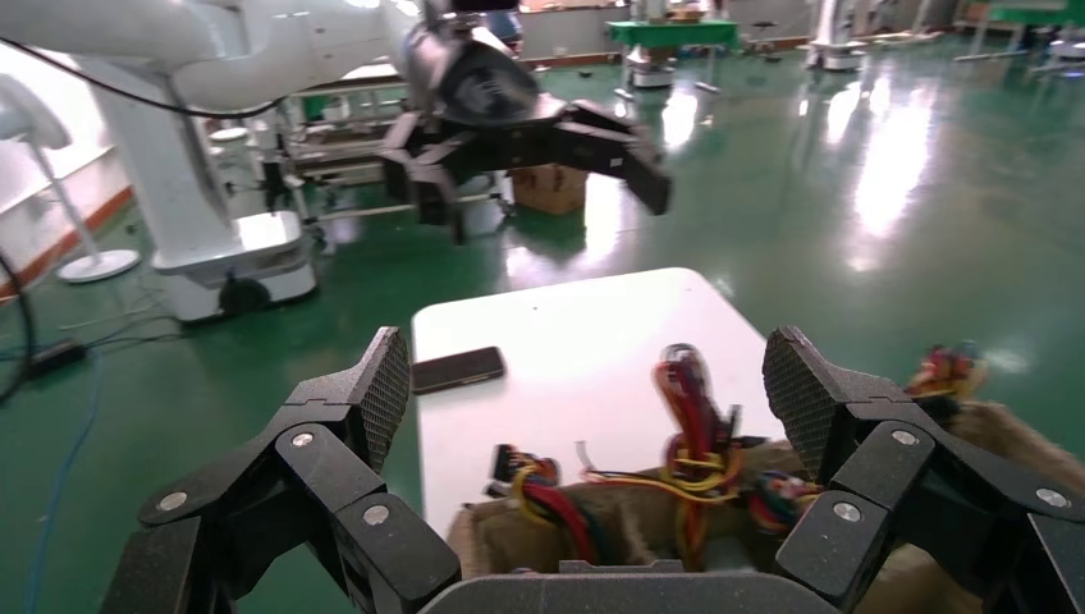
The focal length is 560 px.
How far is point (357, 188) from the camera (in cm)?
370.9
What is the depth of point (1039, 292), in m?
2.424
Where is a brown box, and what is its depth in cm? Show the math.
Position in the image: (548, 186)
Endpoints: (513, 189), (585, 189)
Apparent size = 585 - 513 = 72 px
True size ≈ 42.0 cm
Depth = focal length × true size / apparent size = 560 × 42.0 / 72 = 326.7 cm
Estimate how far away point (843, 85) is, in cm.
568.9
